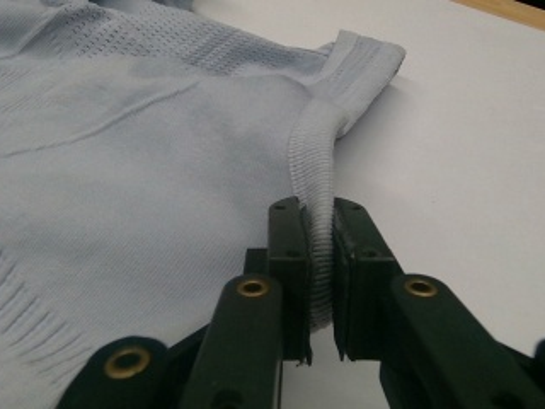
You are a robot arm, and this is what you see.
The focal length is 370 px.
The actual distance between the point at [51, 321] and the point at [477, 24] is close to 35.0 centimeters.
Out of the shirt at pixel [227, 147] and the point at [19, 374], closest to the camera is the point at [19, 374].
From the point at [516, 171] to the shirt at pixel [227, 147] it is 16.3 centimeters.
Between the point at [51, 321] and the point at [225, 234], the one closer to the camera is the point at [51, 321].
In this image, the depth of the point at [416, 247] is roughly 17.0 centimeters.
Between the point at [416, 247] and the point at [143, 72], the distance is 16.9 centimeters.
